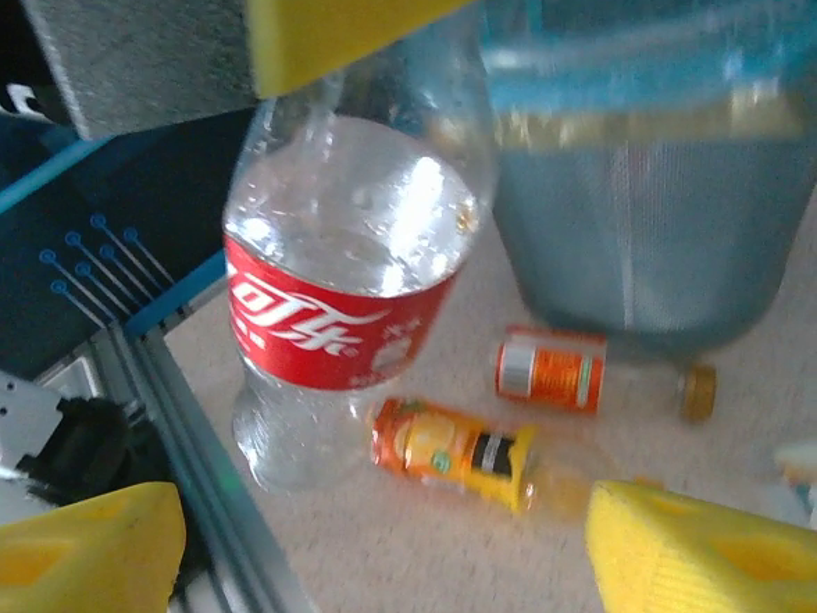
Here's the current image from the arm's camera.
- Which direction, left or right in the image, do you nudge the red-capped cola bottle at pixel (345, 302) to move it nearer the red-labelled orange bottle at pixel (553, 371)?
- right
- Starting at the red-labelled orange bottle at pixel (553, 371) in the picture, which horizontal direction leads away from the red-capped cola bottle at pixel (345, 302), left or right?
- right
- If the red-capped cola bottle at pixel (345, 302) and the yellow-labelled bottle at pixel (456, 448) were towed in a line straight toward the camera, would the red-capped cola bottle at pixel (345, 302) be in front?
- yes
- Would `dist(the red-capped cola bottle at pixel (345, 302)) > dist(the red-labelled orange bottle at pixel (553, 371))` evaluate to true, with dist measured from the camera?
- no
